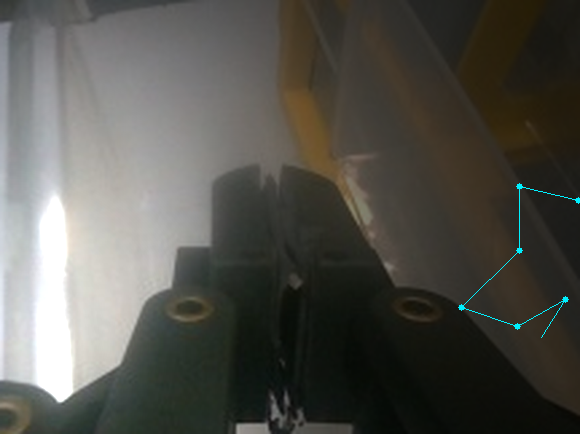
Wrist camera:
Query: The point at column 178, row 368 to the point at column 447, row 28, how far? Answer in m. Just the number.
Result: 0.131
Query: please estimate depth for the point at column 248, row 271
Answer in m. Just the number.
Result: 0.077
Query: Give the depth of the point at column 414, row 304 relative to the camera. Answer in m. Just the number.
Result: 0.075
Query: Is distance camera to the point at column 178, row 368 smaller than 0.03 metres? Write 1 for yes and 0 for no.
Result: 0
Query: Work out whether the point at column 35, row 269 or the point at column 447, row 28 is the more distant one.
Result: point at column 447, row 28
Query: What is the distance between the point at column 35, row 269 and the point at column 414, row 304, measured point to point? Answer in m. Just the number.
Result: 0.052
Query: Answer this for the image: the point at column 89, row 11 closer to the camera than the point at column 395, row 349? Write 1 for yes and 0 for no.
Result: 0
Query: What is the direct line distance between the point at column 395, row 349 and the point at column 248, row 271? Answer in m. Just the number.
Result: 0.021
